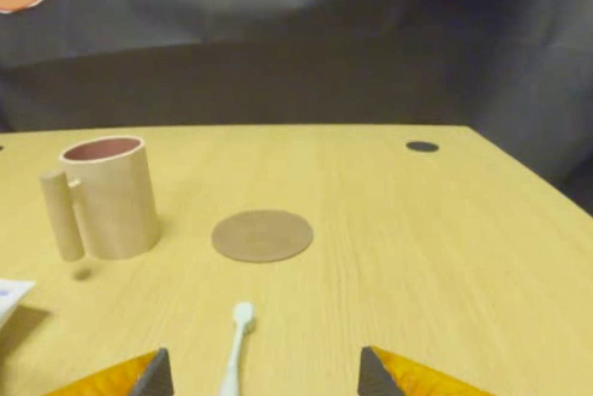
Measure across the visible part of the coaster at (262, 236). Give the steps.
True size ≈ 9.3 cm
Edge pixels: (212, 236), (313, 236)
Size in the image = 313 − 212 = 101 px
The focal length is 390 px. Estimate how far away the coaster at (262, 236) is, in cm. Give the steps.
Distance from the camera = focal length × true size ÷ size in the image = 390 × 9.3 ÷ 101 = 35.9 cm
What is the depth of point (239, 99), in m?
0.736
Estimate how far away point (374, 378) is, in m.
0.122
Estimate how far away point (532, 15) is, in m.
0.528
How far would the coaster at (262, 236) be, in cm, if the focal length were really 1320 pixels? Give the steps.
Distance from the camera = focal length × true size ÷ size in the image = 1320 × 9.3 ÷ 101 = 121.5 cm
